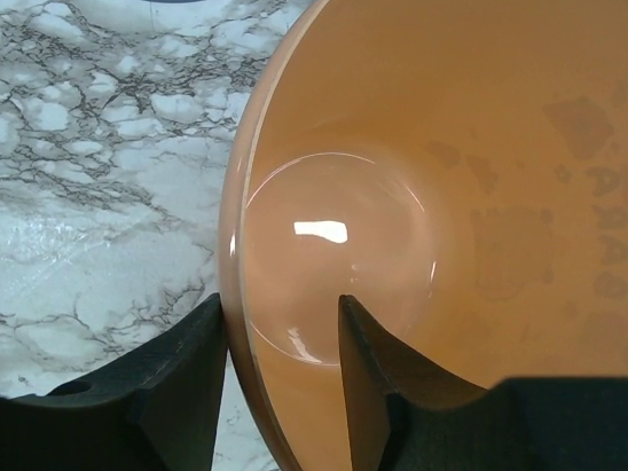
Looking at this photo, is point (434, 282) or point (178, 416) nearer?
point (178, 416)

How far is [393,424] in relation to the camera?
0.06 m

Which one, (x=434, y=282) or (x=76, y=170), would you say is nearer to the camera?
(x=434, y=282)

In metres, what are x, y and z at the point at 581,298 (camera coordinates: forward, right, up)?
(0.204, 0.122, -0.029)

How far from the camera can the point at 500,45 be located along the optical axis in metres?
0.18

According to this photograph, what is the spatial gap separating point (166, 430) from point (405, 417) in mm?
46

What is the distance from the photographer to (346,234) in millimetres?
226

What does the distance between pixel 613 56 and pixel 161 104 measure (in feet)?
0.97

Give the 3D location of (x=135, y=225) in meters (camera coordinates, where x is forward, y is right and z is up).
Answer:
(0.341, -0.137, 0.008)

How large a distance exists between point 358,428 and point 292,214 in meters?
0.14

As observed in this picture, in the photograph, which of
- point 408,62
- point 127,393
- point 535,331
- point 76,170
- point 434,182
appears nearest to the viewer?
point 127,393

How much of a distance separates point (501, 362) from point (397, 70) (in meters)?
0.14

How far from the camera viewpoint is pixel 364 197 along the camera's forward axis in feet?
0.75

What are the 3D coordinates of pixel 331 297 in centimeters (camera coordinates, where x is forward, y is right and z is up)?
(22.5, 0.9, -3.1)

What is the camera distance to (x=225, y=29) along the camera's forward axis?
0.37 m

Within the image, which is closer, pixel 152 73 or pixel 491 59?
pixel 491 59

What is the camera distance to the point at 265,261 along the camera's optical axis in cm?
22.3

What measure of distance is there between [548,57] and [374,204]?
0.10 meters

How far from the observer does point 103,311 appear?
1.087 ft

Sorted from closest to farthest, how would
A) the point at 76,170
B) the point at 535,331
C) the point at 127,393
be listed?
1. the point at 127,393
2. the point at 535,331
3. the point at 76,170

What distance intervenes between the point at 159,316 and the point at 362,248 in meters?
0.19

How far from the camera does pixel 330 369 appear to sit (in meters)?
0.23

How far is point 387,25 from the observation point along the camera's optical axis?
0.529ft
